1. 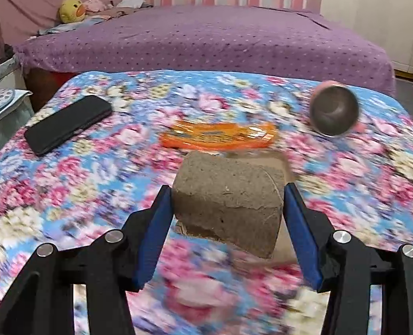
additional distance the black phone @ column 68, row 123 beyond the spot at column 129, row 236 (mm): 251
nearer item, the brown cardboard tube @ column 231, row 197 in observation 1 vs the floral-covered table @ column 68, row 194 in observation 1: brown cardboard tube
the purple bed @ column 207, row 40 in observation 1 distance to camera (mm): 914
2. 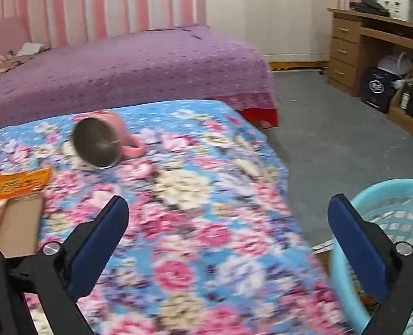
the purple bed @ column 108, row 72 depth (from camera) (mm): 911
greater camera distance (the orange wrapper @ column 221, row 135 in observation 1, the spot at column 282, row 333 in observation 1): orange wrapper @ column 221, row 135 in observation 1
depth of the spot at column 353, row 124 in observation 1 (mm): 301
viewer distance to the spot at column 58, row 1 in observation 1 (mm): 1360
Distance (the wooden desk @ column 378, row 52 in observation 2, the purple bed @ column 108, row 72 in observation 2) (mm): 2014
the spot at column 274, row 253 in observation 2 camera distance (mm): 207
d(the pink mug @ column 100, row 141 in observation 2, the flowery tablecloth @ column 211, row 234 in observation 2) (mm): 219
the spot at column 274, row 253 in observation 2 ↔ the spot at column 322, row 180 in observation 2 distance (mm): 918
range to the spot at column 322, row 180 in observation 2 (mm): 1007
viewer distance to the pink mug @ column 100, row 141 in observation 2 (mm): 341
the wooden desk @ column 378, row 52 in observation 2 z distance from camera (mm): 1506
